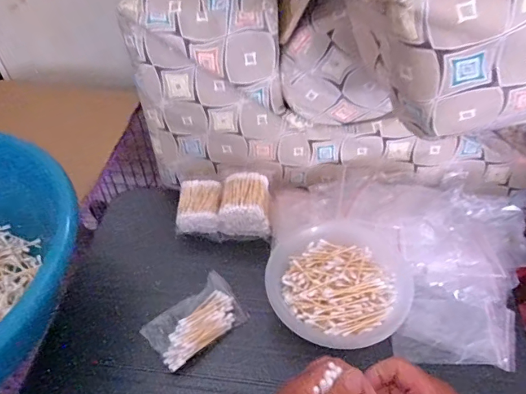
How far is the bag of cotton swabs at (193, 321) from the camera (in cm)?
52.7
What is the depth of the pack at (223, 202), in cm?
61.9
